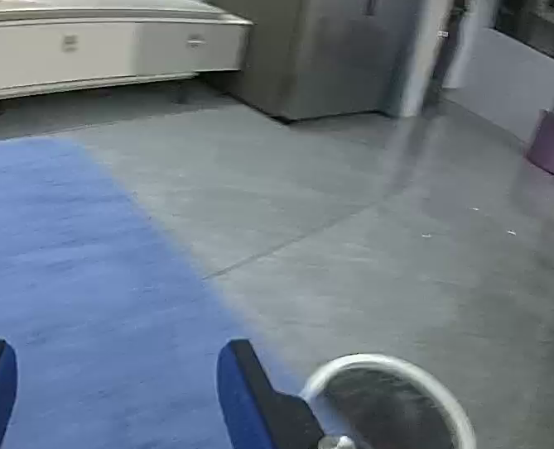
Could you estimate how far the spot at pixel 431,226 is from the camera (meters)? Maybe 1.76 meters.
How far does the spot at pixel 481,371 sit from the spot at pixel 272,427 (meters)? It comes to 1.24 meters.
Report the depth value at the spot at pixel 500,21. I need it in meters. It's about 3.48 meters away.
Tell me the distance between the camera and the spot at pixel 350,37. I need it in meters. 2.14 meters or so.
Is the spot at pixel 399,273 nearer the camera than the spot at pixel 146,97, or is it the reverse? The spot at pixel 399,273, I think.
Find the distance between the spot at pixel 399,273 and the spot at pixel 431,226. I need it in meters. Around 0.42 meters, point to point.
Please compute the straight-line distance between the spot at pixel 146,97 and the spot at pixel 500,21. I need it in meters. About 2.98 meters.
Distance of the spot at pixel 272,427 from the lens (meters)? Maybe 0.09 meters.
